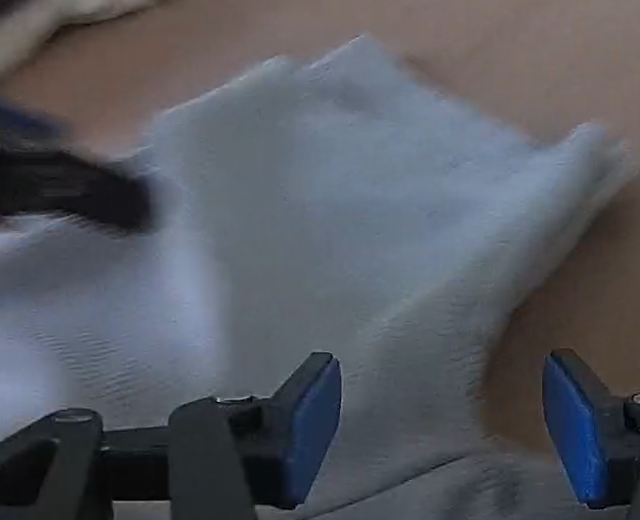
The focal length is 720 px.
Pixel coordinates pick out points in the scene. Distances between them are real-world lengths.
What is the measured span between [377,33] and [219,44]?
9.6 centimetres

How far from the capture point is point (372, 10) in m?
0.410

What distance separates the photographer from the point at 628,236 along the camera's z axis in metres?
0.232

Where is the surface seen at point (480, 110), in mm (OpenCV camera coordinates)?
(69, -65, 308)

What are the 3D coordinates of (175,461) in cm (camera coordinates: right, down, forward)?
(-1.8, 2.4, 8.4)

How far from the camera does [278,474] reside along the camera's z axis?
9.4 centimetres

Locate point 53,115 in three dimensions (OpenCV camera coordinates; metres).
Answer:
(-0.154, -0.079, 0.395)

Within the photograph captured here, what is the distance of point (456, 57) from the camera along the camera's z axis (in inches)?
13.70

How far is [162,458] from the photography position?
92 mm

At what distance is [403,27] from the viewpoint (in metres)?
0.385

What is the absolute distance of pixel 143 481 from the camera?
0.092 metres

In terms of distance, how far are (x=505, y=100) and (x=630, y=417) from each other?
238 mm

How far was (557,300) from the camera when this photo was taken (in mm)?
215

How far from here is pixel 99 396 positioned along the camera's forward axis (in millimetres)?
193
